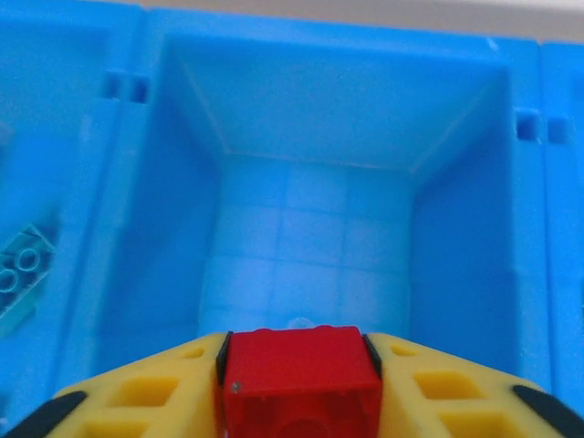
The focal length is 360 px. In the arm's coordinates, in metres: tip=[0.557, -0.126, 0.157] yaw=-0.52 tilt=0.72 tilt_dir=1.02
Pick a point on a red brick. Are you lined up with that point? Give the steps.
Red brick: at (301, 391)
Spot straight below the gripper: (298, 352)
Gap right in the picture ≈ 0.000 m
Gap up in the picture ≈ -0.006 m
Picture right, in the arm's axes = (cos(yaw), sin(yaw)) = (cos(-0.52), sin(-0.52)) = (0.868, -0.497)
Picture up, in the arm's axes = (-sin(yaw), cos(yaw)) = (0.497, 0.868)
Move = gap right × picture right + gap up × picture up = 0.000 × (0.868, -0.497) + (-0.006) × (0.497, 0.868) = (-0.003, -0.005) m
Target = tip + move = (0.557, -0.126) + (-0.003, -0.005) = (0.554, -0.131) m
Length of the move = √((-0.003)² + (-0.005)²) = 0.006 m
Lined up (within 0.02 m)? 0.006 < 0.02, so yes
